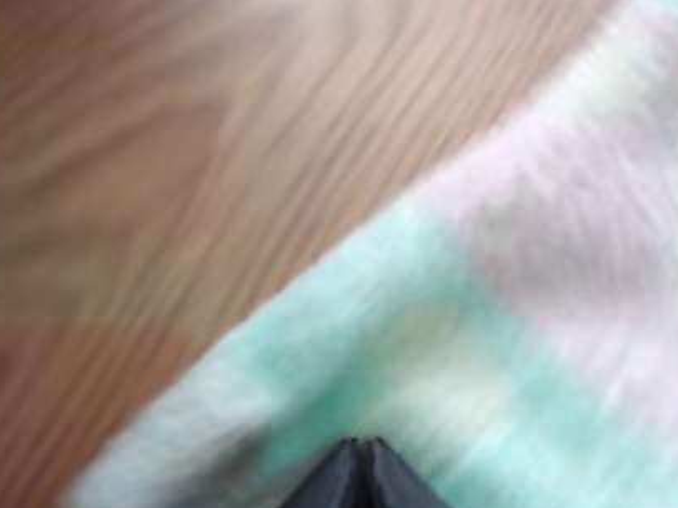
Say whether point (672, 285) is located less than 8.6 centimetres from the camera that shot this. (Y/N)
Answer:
N
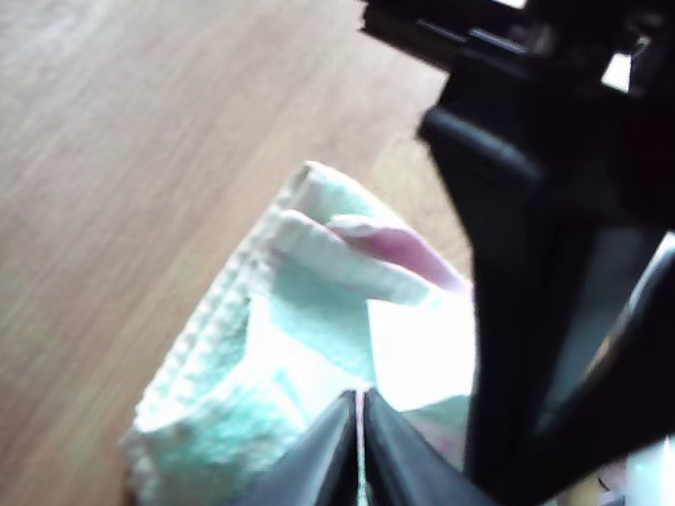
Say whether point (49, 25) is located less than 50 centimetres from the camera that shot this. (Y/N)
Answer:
Y
